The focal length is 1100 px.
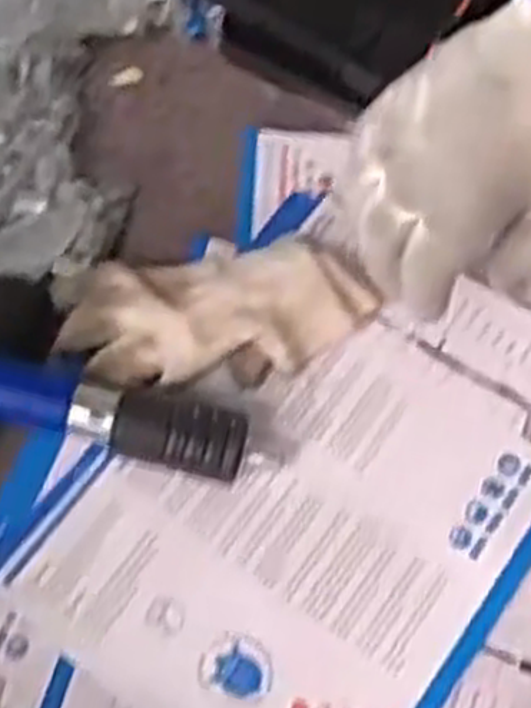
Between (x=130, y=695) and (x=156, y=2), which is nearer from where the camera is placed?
(x=130, y=695)

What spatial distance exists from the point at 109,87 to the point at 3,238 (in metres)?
0.13

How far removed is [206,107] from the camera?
2.125 feet

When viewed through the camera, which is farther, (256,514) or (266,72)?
(266,72)

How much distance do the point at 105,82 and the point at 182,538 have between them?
28.9 centimetres

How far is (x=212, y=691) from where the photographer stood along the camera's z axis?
48.4cm

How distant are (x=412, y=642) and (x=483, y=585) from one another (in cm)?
4.1

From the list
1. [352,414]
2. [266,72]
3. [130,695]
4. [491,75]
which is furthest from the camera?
[266,72]

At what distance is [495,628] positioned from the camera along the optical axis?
50.5 centimetres

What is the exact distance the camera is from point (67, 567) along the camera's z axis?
1.668 feet

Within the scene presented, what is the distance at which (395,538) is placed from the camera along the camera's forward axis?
51.2 cm

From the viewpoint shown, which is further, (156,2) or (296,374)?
(156,2)

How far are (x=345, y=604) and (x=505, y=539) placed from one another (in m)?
0.08

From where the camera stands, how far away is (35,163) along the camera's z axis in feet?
1.99

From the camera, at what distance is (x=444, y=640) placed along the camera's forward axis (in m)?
0.49

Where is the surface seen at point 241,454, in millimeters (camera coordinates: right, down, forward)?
(-12, 46, 514)

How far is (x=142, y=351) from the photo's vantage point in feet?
1.72

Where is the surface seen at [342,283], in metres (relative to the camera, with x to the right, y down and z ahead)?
(0.037, -0.034, 0.534)

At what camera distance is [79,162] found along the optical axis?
2.022 feet

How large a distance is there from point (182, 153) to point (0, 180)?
0.11 metres

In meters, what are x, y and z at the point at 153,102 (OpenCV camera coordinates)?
(-0.067, -0.152, 0.654)

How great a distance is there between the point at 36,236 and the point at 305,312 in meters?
0.15

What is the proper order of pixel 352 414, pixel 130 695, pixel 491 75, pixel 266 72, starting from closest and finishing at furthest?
pixel 491 75 → pixel 130 695 → pixel 352 414 → pixel 266 72
